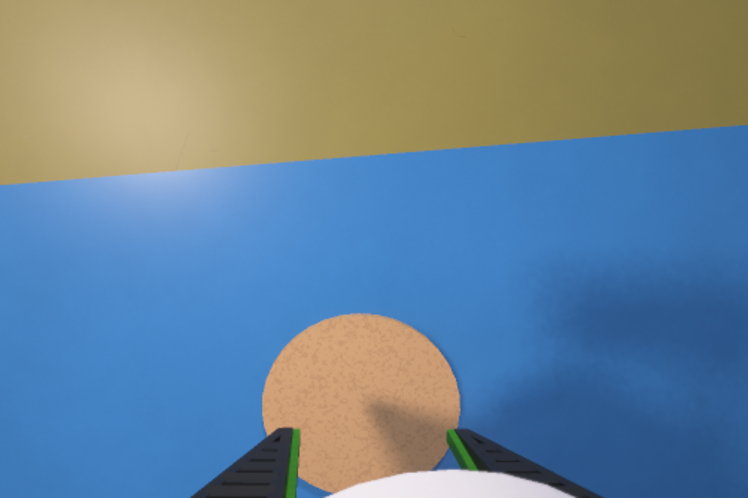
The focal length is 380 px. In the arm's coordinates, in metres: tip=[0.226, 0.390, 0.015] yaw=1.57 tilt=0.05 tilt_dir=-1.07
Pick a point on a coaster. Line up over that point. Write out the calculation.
Coaster: pixel (362, 400)
Going straight down, the gripper lands at: (362, 362)
Offset right in the picture ≈ 0.001 m
Offset up in the picture ≈ -0.018 m
Picture right, in the arm's axes = (cos(yaw), sin(yaw)) = (cos(1.57), sin(1.57)) = (0.001, 1.000)
Picture up, in the arm's axes = (-sin(yaw), cos(yaw)) = (-1.000, 0.001)
Move = offset right × picture right + offset up × picture up = 0.001 × (0.001, 1.000) + (-0.018) × (-1.000, 0.001) = (0.018, 0.001) m
Target = tip + move = (0.226, 0.390) + (0.018, 0.001) = (0.244, 0.391) m
Distance to move = √(0.018² + 0.001²) = 0.018 m
Already lined up (within 0.02 m)? 0.018 < 0.02, so yes
